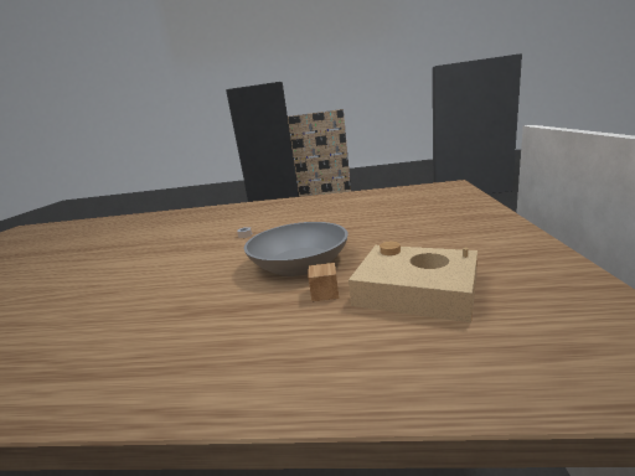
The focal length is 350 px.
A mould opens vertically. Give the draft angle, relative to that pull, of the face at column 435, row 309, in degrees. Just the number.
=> 0
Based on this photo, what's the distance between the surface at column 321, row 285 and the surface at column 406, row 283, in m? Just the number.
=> 0.100
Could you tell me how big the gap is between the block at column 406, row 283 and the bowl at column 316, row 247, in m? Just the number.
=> 0.043
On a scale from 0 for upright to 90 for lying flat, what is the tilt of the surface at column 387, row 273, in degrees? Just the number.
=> 90
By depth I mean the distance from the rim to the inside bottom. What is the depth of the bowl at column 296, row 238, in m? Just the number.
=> 0.035
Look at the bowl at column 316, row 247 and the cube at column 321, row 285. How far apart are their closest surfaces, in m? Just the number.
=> 0.014
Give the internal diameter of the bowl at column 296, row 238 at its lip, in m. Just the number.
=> 0.147
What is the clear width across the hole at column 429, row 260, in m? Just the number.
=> 0.044
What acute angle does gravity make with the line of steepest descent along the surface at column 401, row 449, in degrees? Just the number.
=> 0
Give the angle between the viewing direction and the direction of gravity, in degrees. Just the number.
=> 70
